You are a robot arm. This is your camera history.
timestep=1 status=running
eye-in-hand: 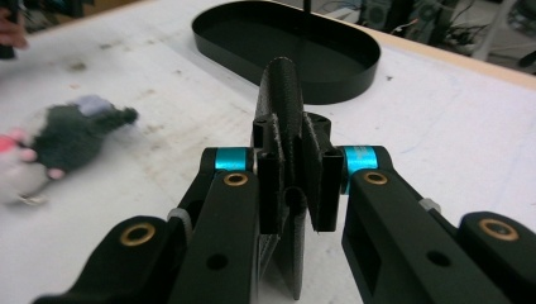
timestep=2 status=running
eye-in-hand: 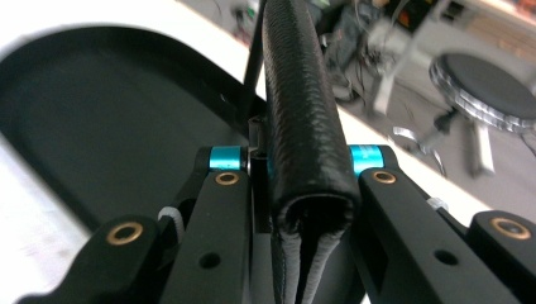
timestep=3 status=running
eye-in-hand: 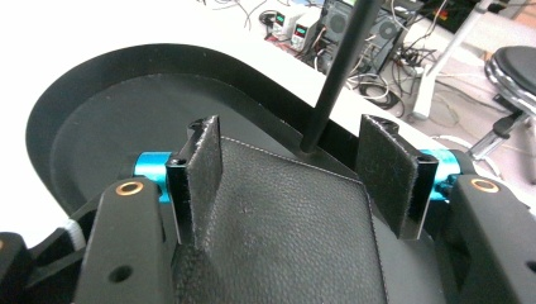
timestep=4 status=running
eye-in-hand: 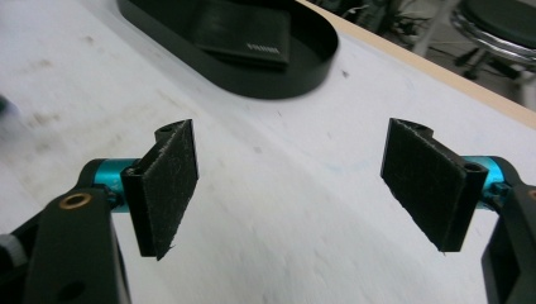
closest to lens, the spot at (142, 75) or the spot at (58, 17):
the spot at (142, 75)
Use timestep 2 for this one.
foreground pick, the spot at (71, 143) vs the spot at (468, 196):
the spot at (71, 143)
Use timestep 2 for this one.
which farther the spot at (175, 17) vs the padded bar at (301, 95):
the spot at (175, 17)
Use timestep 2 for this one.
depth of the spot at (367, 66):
167.1 centimetres
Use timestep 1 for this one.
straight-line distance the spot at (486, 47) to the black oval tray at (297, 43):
151.6 centimetres
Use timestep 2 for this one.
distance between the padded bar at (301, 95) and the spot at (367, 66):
177.2 centimetres
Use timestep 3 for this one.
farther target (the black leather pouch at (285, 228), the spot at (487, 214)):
the black leather pouch at (285, 228)
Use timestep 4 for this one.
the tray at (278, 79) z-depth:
24.0 centimetres
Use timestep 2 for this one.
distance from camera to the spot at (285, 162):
6.8 centimetres
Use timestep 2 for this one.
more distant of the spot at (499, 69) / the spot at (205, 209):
the spot at (499, 69)
